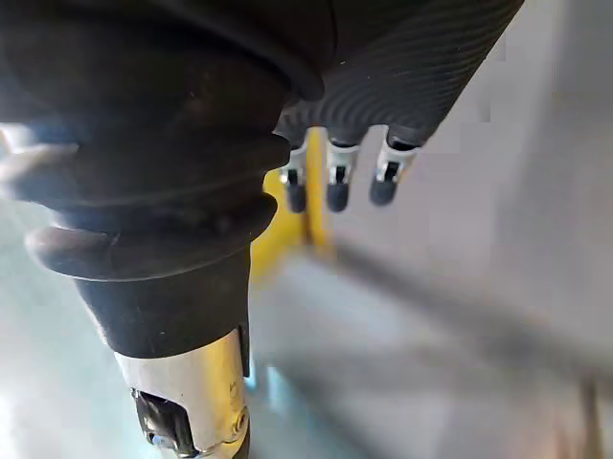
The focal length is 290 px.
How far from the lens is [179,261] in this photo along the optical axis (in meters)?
0.063

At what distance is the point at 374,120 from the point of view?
97mm

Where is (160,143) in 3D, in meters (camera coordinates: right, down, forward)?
(-0.025, -0.018, 0.053)

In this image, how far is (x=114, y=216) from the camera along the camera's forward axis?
0.191 feet

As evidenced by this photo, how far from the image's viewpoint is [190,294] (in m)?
0.074

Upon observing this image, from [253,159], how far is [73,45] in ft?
0.109

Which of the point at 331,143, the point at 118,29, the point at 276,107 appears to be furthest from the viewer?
the point at 331,143

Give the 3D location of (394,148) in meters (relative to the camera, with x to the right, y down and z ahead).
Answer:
(0.046, -0.044, 0.139)

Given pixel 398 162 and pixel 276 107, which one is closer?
pixel 276 107

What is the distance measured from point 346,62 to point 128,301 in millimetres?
76

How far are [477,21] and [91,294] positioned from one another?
10.5cm

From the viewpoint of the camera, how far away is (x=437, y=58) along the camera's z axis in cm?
6.8

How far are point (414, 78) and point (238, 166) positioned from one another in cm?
5.1

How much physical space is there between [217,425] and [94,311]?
49 mm

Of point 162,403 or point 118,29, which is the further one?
point 162,403

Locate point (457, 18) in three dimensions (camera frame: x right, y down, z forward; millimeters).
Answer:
(32, -46, 59)

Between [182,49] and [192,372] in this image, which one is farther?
[192,372]

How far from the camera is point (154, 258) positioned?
2.39 inches

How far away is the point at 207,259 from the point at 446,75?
7.5 centimetres

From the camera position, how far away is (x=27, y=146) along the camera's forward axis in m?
0.051

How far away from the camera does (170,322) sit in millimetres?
75

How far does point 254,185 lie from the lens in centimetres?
7.2

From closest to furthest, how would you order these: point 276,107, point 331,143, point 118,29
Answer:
point 118,29
point 276,107
point 331,143
